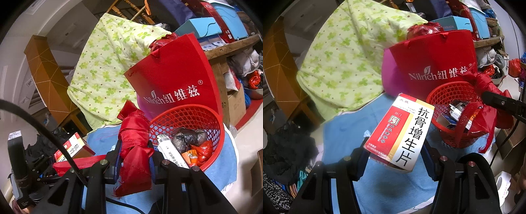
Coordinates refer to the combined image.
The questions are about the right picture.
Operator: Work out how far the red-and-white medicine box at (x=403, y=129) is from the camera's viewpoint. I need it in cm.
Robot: 9.5 cm.
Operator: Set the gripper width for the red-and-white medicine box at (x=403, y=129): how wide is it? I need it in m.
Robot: 0.047 m.
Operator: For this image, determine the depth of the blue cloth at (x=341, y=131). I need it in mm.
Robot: 703 mm.
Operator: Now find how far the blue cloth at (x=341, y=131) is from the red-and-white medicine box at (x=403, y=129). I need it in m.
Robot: 0.749 m.
